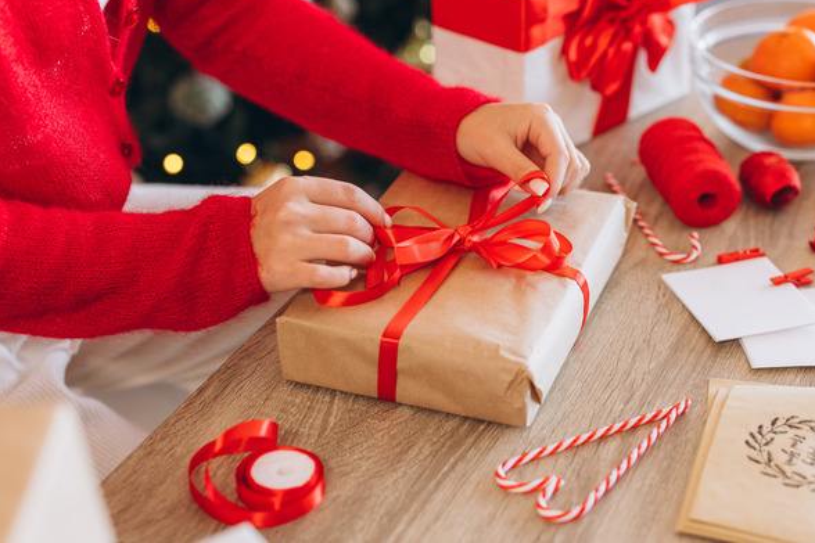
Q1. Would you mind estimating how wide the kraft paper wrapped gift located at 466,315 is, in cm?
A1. 27.9

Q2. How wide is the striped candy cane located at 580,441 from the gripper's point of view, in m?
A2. 0.048

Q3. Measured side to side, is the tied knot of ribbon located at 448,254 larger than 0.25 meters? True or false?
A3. False.

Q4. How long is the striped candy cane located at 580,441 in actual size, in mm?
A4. 148

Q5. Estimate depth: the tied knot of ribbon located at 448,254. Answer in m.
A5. 1.125

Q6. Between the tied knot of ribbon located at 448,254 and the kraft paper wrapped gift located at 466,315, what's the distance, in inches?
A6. 3.3

